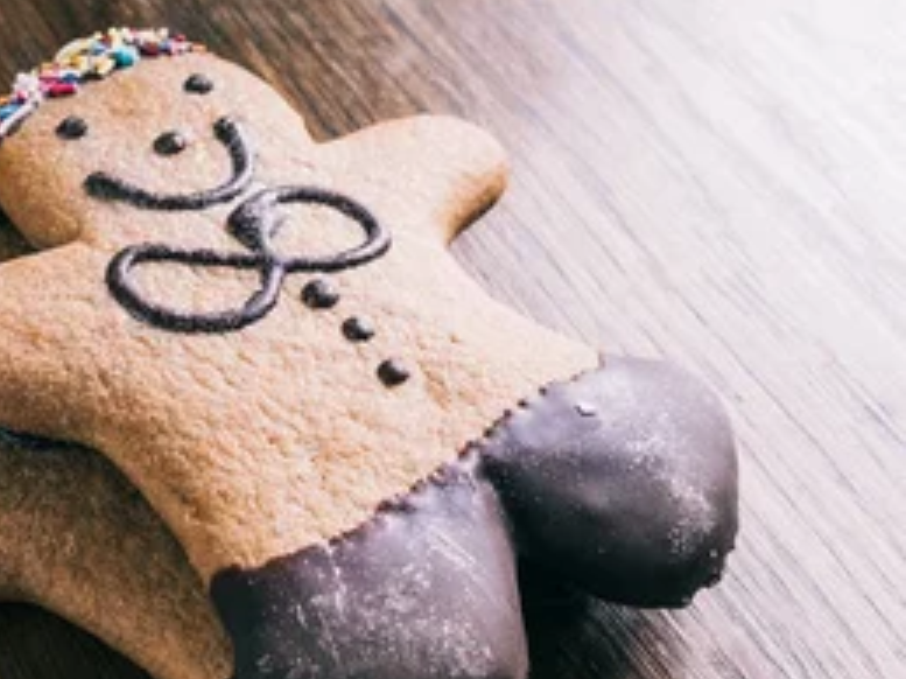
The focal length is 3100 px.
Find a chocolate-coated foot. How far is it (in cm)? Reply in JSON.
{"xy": [386, 631], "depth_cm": 38.7}
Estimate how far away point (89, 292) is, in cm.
42.4
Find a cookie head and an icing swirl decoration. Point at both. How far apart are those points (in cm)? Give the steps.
Cookie head: pixel (124, 131), depth ≈ 45.5 cm
Icing swirl decoration: pixel (243, 229), depth ≈ 43.5 cm
Offset across the image ≈ 2.2 cm
Depth offset = 45.5 - 43.5 = 2.0 cm
Straight-line distance = √(offset across the image² + depth offset²) = √(2.2² + 2.0²) = 3.0 cm
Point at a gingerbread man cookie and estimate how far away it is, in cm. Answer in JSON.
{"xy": [316, 390], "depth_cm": 41.3}
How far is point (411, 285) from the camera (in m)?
0.432
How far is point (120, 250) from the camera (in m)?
0.432
